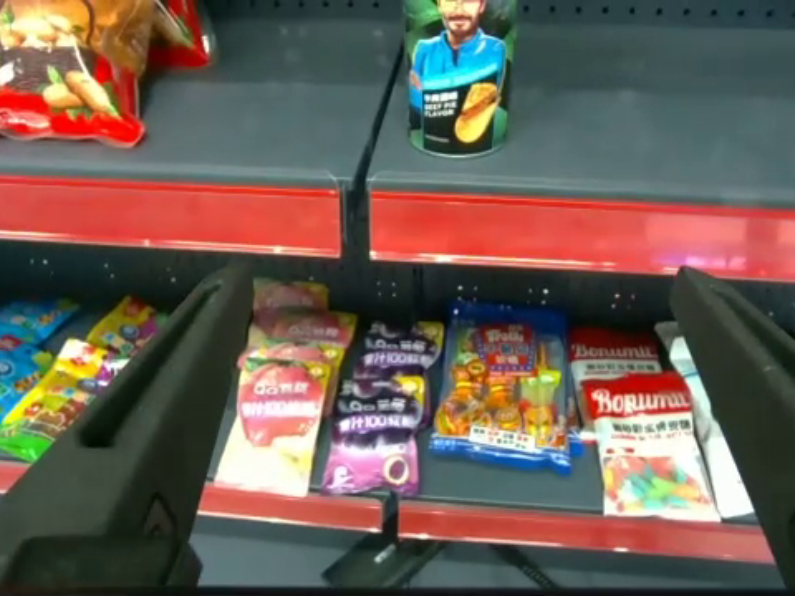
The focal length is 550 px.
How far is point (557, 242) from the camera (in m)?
0.312
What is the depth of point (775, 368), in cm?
9.5
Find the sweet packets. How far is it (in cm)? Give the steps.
Location: (501, 389)
Endpoints: (442, 374), (567, 393)
Size in the image = √((567 - 442)² + (393 - 374)²) = 126 px
Actual size ≈ 15.5 cm
Distance from the camera = focal length × actual size / size in the image = 550 × 15.5 / 126 = 67.7 cm
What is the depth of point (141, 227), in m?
0.339
